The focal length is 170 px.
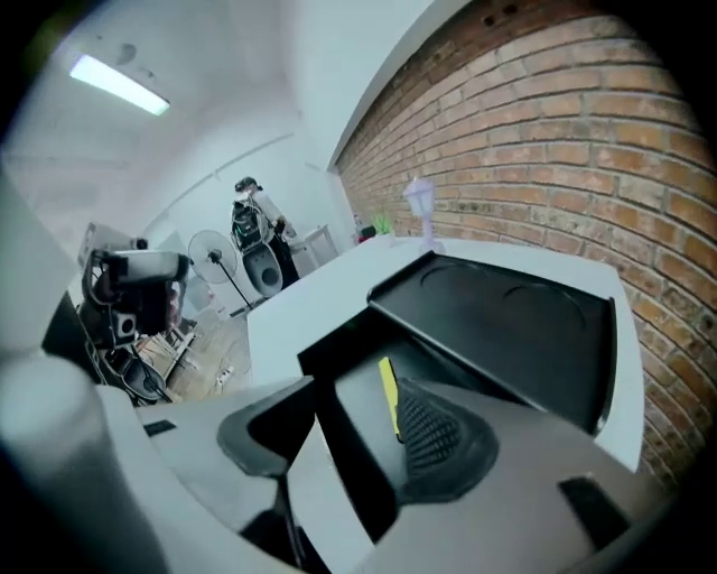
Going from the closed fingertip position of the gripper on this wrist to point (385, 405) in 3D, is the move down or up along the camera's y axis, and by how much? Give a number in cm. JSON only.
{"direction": "down", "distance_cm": 6.8}

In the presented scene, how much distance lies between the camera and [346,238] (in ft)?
7.843

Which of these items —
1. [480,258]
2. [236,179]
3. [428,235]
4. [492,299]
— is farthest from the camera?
[236,179]

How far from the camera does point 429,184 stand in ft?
1.052

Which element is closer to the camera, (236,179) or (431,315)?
(431,315)

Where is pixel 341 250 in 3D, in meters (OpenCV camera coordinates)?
(-0.272, -0.548, 2.436)

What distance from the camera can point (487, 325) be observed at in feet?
0.393

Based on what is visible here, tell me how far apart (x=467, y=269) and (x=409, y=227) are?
960mm

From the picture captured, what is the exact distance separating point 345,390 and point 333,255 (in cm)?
201.2

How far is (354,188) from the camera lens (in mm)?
1658

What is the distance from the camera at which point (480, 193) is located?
0.480 m

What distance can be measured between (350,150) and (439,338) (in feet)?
5.564

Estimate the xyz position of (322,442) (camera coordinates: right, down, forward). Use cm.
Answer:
(-3.9, 15.9, 13.6)

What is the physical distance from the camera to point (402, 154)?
29.30 inches

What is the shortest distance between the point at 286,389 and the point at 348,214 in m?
2.398

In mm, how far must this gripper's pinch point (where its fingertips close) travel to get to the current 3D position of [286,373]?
189

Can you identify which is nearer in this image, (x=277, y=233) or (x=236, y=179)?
(x=277, y=233)

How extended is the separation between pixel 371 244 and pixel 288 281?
3.475ft

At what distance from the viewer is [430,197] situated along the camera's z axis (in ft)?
1.086

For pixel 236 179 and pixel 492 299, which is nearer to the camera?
pixel 492 299

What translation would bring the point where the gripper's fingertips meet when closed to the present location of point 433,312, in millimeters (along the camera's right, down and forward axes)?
(79, -29, 50)

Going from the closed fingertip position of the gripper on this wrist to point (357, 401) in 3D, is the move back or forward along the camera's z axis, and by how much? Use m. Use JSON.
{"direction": "forward", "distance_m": 0.060}

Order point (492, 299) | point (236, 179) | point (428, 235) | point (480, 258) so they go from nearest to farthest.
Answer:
1. point (492, 299)
2. point (480, 258)
3. point (428, 235)
4. point (236, 179)

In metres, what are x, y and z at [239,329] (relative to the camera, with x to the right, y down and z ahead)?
(-1.528, 0.522, 1.852)

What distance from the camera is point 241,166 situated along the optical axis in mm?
1586

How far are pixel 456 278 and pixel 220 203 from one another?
265.0 centimetres

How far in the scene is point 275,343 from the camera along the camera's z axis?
0.316 meters
